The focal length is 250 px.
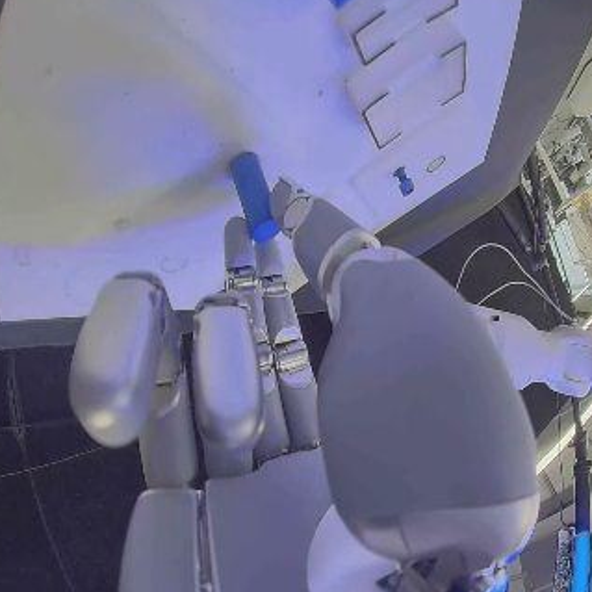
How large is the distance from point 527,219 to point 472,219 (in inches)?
8.02

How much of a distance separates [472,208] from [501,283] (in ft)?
0.862

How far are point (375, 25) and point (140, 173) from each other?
132 millimetres

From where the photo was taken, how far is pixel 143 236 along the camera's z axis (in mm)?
163

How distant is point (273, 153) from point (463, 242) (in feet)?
2.292

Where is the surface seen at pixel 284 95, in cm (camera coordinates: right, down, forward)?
(-0.8, -8.4, 11.7)

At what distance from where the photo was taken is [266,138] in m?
0.139

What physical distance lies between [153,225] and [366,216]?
8.64 inches

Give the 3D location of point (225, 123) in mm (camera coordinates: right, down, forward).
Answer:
(-39, -72, 119)

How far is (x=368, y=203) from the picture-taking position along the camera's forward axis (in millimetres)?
254

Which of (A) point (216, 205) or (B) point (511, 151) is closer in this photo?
(A) point (216, 205)

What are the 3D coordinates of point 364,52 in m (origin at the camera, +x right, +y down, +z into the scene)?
(0.029, -0.093, 0.095)

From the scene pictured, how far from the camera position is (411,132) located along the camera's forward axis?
0.168m

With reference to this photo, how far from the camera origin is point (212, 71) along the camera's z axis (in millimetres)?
92

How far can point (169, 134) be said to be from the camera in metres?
0.110

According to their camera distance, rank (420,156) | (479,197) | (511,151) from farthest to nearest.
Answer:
(479,197)
(511,151)
(420,156)

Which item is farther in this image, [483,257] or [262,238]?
[483,257]

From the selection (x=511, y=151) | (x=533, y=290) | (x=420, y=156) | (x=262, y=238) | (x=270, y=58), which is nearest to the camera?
(x=270, y=58)

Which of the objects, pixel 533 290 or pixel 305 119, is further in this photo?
pixel 533 290

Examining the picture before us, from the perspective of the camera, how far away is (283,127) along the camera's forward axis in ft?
0.445

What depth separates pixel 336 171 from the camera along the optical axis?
191mm

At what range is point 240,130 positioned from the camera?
0.127 meters

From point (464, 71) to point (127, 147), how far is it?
0.624ft
